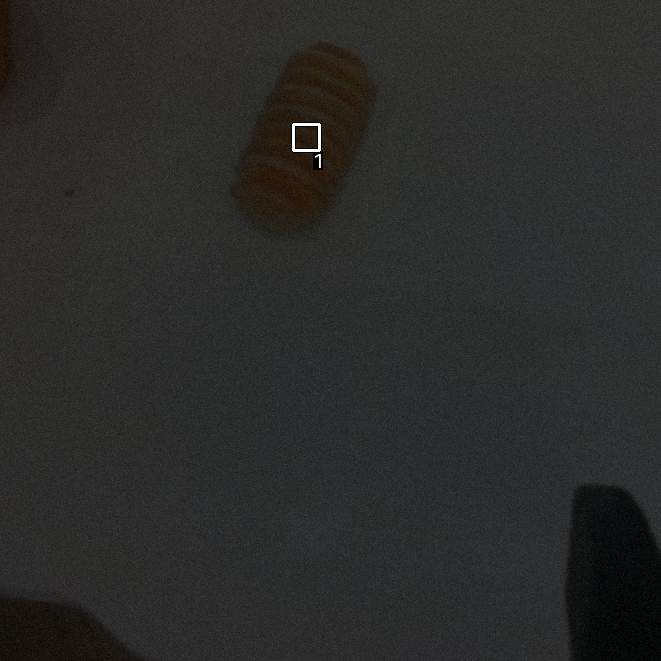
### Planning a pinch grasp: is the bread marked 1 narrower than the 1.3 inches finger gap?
no

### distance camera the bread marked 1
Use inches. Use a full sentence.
The bread marked 1 sits 20.1 inches from the camera.

